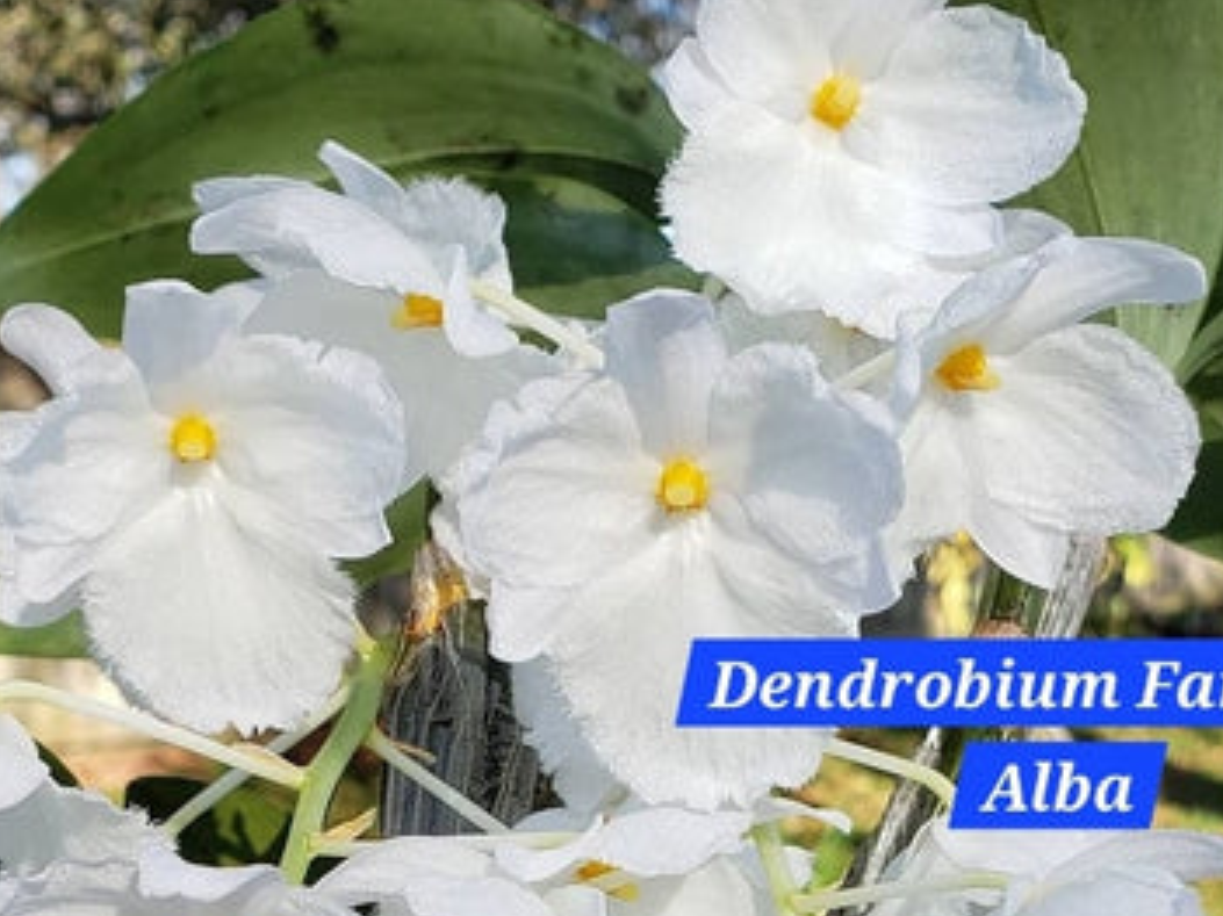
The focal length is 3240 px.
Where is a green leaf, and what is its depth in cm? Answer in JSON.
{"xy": [353, 99], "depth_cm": 42.3}
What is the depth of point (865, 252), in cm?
33.0
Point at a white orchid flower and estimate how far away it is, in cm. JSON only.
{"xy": [674, 534], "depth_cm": 31.7}
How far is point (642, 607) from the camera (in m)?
0.317
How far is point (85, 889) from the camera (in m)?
0.304
